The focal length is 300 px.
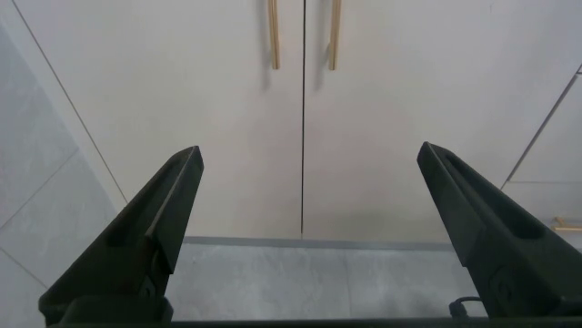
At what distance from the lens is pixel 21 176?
18.35 inches

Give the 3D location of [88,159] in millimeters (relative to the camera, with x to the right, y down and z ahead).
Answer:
(-409, -17, 594)

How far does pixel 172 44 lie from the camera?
43.5 centimetres

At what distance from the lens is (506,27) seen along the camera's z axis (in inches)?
15.91

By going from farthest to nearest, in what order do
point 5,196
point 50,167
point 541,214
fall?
point 541,214 > point 50,167 > point 5,196

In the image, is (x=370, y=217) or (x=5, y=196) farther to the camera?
(x=370, y=217)

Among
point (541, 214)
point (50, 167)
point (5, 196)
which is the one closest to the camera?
point (5, 196)

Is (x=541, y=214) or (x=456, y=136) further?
(x=541, y=214)

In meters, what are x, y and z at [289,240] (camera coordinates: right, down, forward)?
(-0.002, 0.202, 0.823)

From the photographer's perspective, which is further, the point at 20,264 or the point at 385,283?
the point at 385,283

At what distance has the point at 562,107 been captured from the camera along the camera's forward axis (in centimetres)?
48.2

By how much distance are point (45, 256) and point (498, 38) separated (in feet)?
2.64

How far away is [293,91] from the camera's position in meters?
0.48

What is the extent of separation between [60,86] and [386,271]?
819mm

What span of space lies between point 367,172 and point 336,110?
15.9 centimetres

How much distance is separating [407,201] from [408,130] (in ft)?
0.63

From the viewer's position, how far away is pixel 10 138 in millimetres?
449

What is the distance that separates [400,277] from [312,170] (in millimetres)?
416

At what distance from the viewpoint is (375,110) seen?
0.50m

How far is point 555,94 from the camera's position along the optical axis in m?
0.47

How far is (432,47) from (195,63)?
1.158 ft

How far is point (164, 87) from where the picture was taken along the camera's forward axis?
48.3 cm

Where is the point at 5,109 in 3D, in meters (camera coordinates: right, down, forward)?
(-0.430, -0.088, 0.440)
